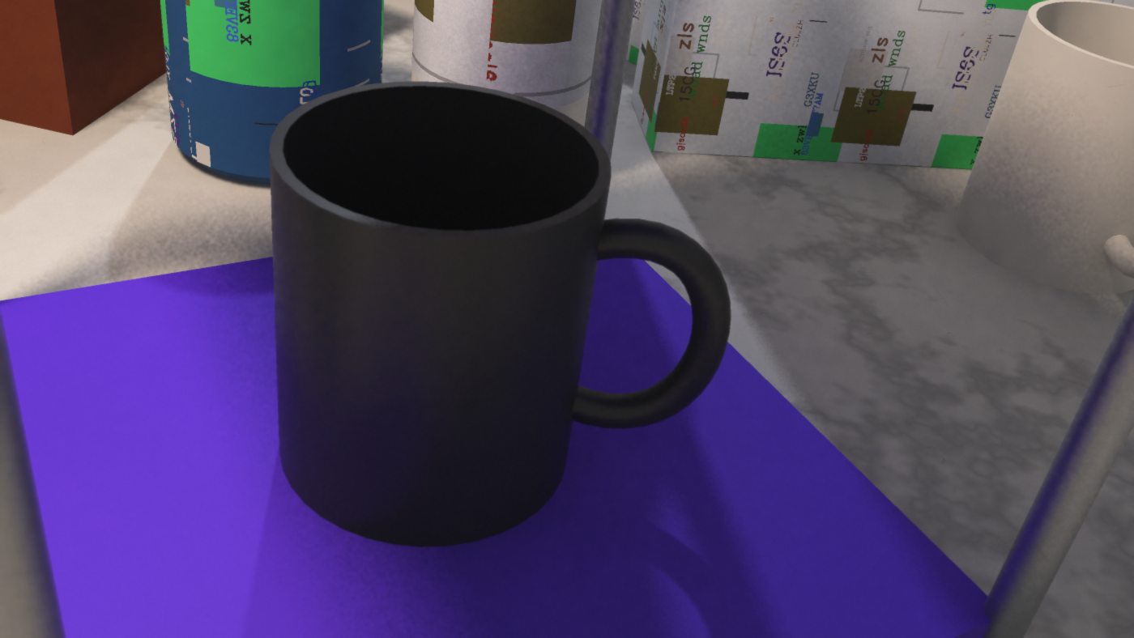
Give me the range from the camera to the surface at x=638, y=23. (in centimeters) 59.5 cm
I'd like the distance from the camera to the mug near x=451, y=321. (in centimeters) 25.3 cm
How far would I have to move to get from the mug near x=451, y=321 to the surface at x=138, y=389 in a straight line? (in centimeters) 12.7 cm
Please tell me the depth of the surface at x=174, y=308 as seen from the camera. (in centimeters) 36.4 cm
What distance separates the surface at x=454, y=15 from the camera? (in centimeters) 43.0 cm
Give the depth of the surface at x=407, y=618 relative to the camera. (in centimeters) 27.3 cm
Guess how far the surface at x=407, y=39 is from the lens. (in centimeters) 60.0 cm
